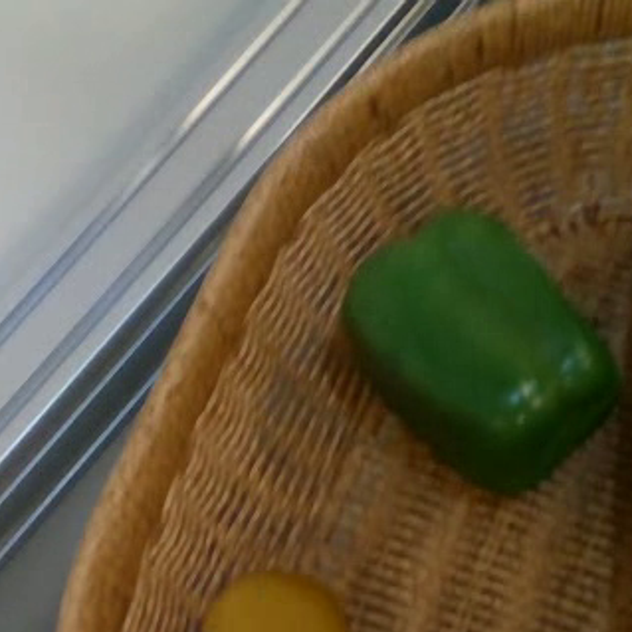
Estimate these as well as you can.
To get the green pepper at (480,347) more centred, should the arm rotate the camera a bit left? no
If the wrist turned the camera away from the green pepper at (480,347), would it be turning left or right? left
